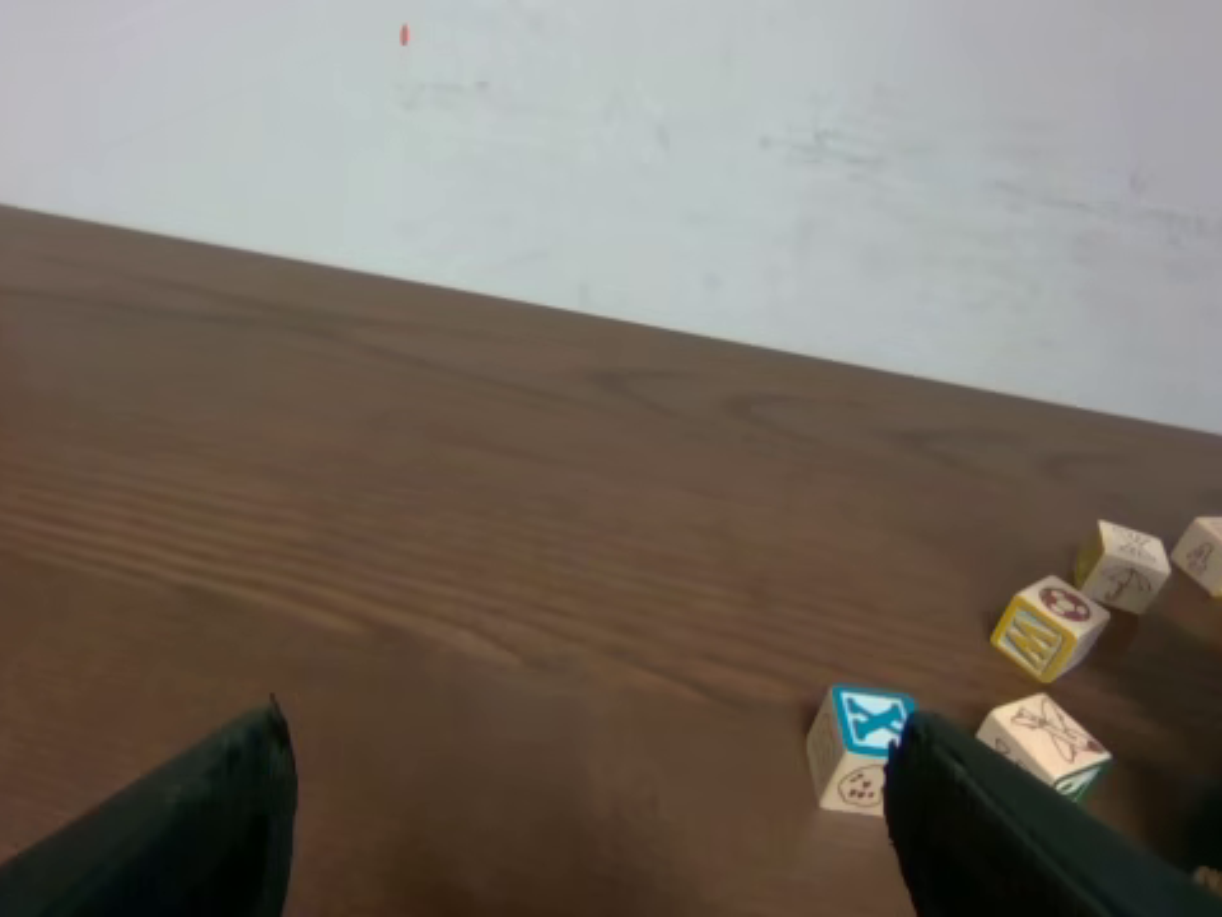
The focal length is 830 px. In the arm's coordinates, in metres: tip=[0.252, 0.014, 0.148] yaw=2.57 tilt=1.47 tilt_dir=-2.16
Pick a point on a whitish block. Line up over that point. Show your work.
Whitish block: pixel (1027, 729)
Going straight down, the gripper lands: below the image
Offset right in the image ≈ 0.176 m
Offset up in the image ≈ 0.132 m
Image right, in the arm's axes = (cos(yaw), sin(yaw)) = (cos(2.57), sin(2.57)) = (-0.841, 0.541)
Image up, in the arm's axes = (-sin(yaw), cos(yaw)) = (-0.541, -0.841)
Move = offset right · image right + offset up · image up = 0.176 · (-0.841, 0.541) + 0.132 · (-0.541, -0.841) = (-0.219, -0.016) m
Goal = tip + move = (0.252, 0.014) + (-0.219, -0.016) = (0.033, -0.002) m
Length of the move = √((-0.219)² + (-0.016)²) = 0.220 m
Lined up before the move (within 0.02 m)? 0.220 ≥ 0.02, so no
